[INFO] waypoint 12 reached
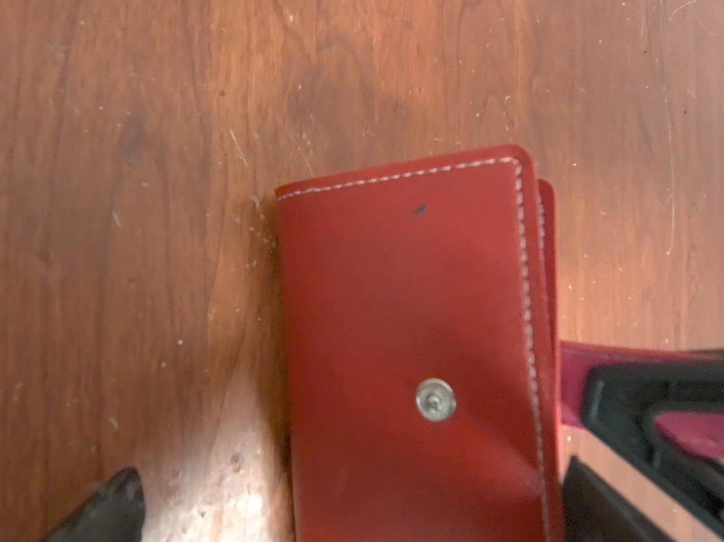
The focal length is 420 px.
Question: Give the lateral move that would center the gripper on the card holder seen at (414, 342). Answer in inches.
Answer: right 0.6

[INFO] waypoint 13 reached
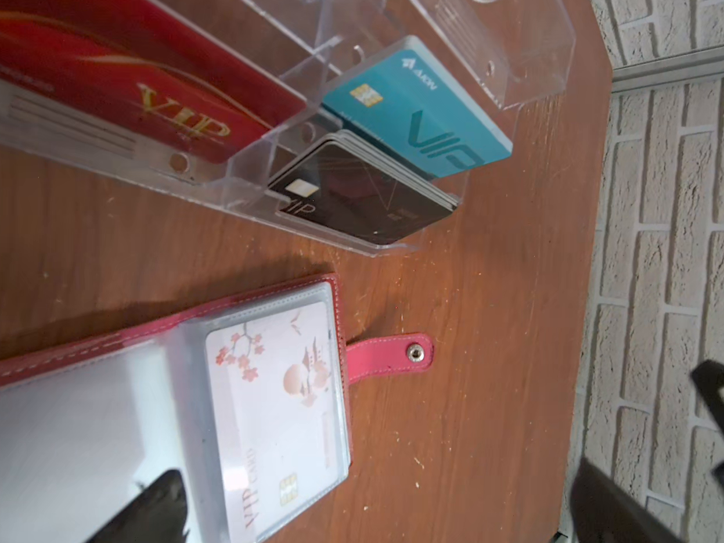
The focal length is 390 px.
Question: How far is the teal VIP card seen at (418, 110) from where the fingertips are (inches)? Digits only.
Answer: 4.7

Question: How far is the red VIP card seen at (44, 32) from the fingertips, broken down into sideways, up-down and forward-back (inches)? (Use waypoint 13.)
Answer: left 3.0, up 3.6, forward 1.7

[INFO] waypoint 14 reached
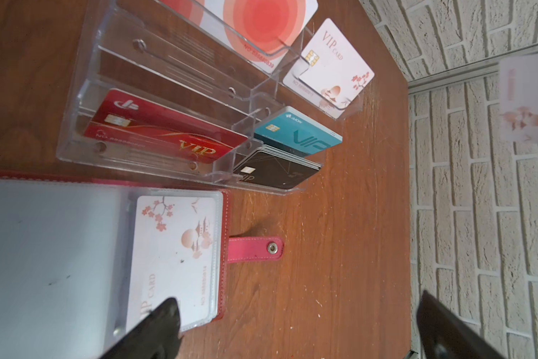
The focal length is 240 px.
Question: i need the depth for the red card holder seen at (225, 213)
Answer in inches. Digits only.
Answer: 8.6

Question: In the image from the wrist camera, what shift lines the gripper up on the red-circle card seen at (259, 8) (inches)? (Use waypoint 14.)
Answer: left 0.9, up 4.1

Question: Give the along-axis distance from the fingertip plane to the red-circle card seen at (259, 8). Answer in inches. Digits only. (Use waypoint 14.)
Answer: 4.6

